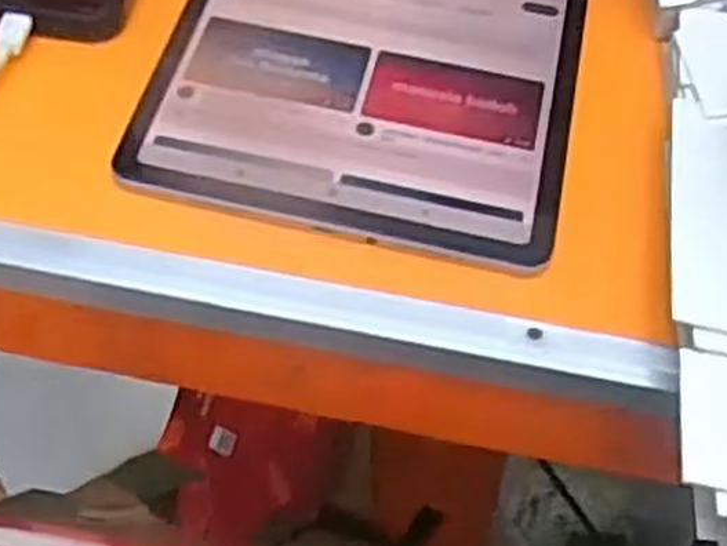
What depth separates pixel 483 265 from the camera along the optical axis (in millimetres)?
372

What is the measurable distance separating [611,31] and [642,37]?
0.013 m

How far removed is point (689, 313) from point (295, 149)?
154 millimetres

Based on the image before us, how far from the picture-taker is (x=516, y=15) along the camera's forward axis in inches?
17.60

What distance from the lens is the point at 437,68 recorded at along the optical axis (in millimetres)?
425

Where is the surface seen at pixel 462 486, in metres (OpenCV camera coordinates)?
(0.094, 0.202, 0.983)

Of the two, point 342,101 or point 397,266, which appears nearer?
point 397,266

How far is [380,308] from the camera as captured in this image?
0.366 m

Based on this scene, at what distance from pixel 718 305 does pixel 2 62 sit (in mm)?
283

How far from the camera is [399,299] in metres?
0.366

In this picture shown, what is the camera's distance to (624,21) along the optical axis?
0.451 m

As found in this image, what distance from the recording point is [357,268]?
1.211 ft

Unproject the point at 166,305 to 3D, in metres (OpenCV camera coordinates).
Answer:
(-0.071, 0.012, 0.373)

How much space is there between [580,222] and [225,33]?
0.537 ft

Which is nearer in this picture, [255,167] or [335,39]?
[255,167]

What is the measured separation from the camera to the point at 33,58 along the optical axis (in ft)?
1.351

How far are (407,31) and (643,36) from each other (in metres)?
0.102

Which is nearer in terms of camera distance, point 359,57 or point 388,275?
point 388,275

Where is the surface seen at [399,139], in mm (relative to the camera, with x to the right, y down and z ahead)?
(14, -51, 398)

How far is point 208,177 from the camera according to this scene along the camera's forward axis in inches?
15.12

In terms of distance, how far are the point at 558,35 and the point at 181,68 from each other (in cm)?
15.8
